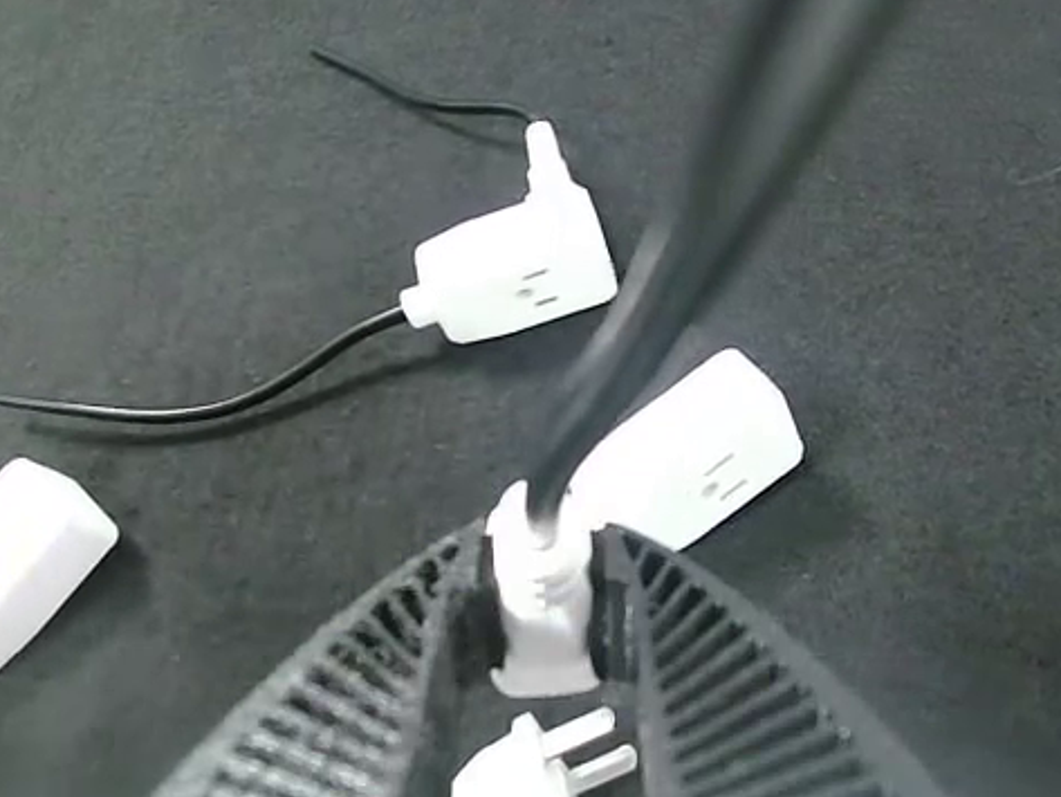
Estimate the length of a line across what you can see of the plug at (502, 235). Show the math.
Physical span ≈ 4.9 cm
Opposite edges: (416, 266), (594, 204)
Span in pixels = √((594 - 416)² + (266 - 204)²) = 188 px
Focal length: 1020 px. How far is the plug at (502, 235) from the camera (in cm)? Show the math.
Distance from the camera = focal length × physical span / span in pixels = 1020 × 4.9 / 188 = 26.6 cm
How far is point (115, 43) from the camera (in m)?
0.382
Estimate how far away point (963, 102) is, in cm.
27.6
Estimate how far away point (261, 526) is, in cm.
25.5
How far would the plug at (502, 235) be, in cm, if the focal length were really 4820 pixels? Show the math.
Distance from the camera = focal length × physical span / span in pixels = 4820 × 4.9 / 188 = 125.6 cm
